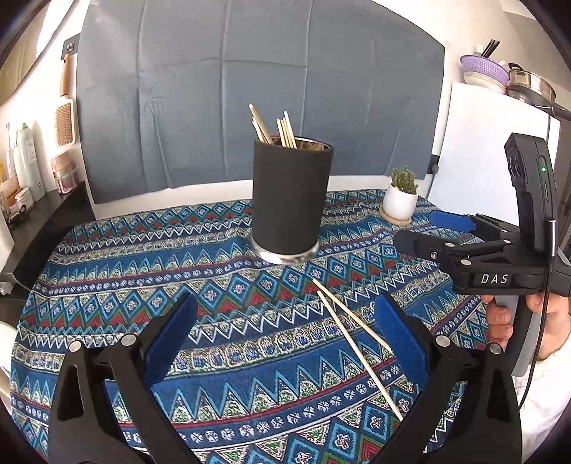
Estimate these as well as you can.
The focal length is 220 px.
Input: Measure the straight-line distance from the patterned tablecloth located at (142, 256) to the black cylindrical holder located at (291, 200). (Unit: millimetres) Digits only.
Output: 243
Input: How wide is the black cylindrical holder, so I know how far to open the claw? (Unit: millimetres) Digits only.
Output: 97
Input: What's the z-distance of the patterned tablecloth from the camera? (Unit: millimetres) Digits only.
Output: 290
